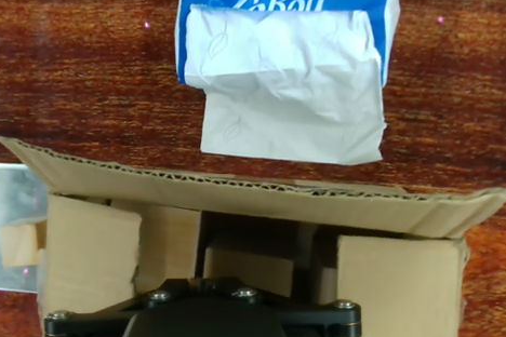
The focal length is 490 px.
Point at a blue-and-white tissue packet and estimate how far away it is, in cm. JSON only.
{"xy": [287, 21], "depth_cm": 32.3}
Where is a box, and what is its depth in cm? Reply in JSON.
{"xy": [398, 273], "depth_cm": 22.8}
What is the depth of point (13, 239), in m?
0.369
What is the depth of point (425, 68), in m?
0.361
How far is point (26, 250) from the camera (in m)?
0.368
